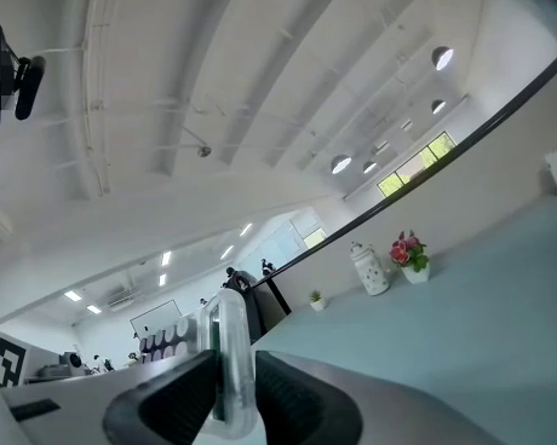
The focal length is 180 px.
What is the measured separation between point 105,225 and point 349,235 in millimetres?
2909

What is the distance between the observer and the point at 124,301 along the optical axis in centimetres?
379.2

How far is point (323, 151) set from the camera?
5.37 metres

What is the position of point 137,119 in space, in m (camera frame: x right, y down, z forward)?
(-1.755, -1.482, 1.874)

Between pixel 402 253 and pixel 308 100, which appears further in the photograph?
pixel 308 100

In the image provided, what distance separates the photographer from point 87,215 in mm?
1760

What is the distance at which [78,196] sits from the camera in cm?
175.8

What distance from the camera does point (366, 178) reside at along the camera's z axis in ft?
20.13

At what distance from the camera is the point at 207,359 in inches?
2.96

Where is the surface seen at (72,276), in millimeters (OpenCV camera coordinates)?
(-2498, 548, 1283)

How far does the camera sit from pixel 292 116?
398.8cm

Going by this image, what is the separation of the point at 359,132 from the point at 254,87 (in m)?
3.65

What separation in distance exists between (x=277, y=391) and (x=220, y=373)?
3.8 centimetres

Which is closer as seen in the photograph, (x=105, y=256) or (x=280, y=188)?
(x=105, y=256)

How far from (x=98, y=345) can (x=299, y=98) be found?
27.140 ft

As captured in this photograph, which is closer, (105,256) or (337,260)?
(337,260)

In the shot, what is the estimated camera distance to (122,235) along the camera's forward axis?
1974mm

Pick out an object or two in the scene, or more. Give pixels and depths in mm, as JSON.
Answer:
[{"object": "calculator", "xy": [229, 359], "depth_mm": 83}]
